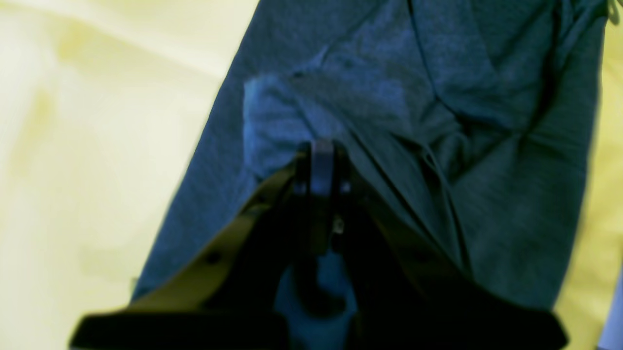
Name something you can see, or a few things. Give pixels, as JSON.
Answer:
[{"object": "shirt", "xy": [390, 121]}]

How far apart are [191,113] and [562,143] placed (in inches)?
9.44

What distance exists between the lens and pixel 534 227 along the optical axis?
0.547 ft

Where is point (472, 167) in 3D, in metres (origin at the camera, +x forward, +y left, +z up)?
(0.167, -0.099, 0.007)

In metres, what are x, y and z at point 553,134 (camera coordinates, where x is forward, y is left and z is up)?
(0.178, -0.161, 0.029)

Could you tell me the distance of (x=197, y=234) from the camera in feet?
0.45

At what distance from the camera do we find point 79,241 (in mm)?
129

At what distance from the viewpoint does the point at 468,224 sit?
0.16m

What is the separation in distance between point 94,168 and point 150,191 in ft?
0.10

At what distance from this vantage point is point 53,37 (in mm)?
143

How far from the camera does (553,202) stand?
0.564 ft

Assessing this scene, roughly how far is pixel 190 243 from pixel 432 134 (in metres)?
0.15

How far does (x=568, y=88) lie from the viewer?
18.3cm

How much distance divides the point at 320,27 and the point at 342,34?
1.4 cm

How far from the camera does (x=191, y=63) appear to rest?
153 millimetres
